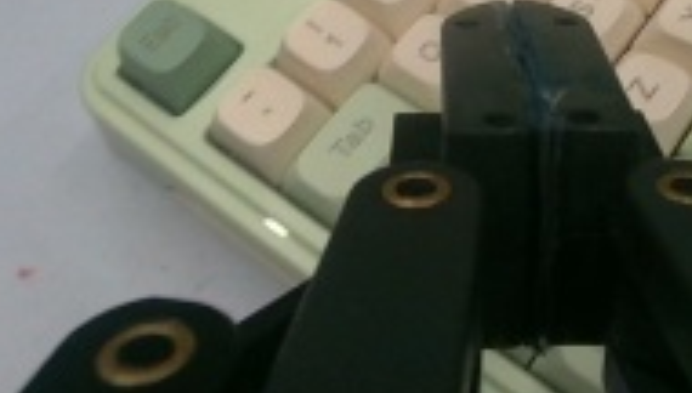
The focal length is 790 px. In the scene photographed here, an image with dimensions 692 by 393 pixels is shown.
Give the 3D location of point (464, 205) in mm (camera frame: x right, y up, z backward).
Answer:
(11, -1, -76)

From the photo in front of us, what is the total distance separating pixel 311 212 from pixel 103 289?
0.202 feet

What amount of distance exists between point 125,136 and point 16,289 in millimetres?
50

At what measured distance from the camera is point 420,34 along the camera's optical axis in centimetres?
15.1

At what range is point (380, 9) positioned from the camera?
0.509ft

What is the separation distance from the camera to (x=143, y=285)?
183 millimetres

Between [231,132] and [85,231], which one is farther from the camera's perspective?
[85,231]

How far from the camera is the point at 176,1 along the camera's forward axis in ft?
0.57

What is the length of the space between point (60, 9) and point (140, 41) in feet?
0.27

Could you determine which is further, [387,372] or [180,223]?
[180,223]

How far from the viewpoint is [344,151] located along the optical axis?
14.5cm

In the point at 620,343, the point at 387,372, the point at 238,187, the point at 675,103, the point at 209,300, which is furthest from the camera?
the point at 209,300

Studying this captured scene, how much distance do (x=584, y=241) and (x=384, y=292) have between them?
0.101ft

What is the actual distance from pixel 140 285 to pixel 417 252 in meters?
0.12

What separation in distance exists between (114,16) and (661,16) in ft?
0.48

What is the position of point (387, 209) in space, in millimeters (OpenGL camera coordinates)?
(4, -1, -77)

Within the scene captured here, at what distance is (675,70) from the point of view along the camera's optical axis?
0.439ft

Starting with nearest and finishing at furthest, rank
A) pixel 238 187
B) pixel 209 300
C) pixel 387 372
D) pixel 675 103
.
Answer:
1. pixel 387 372
2. pixel 675 103
3. pixel 238 187
4. pixel 209 300

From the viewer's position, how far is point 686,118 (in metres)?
0.13

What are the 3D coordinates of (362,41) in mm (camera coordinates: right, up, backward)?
(3, 30, -151)

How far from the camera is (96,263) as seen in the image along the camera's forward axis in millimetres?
189

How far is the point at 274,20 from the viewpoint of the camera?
0.549 ft
